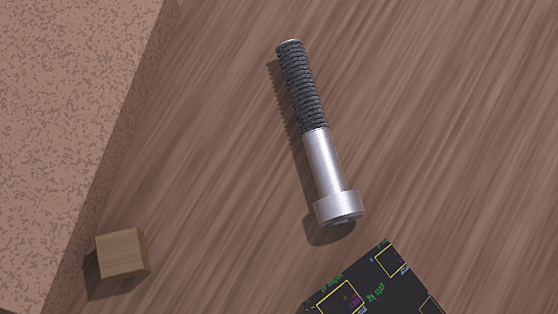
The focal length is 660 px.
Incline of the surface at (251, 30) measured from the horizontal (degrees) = 0°
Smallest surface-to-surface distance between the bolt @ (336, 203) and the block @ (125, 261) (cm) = 11.0 cm
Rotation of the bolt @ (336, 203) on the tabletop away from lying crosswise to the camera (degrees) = 74°
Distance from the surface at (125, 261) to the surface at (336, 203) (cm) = 13.4 cm
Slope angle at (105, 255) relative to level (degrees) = 0°
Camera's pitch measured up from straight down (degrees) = 14°
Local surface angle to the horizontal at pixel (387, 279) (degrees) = 54°
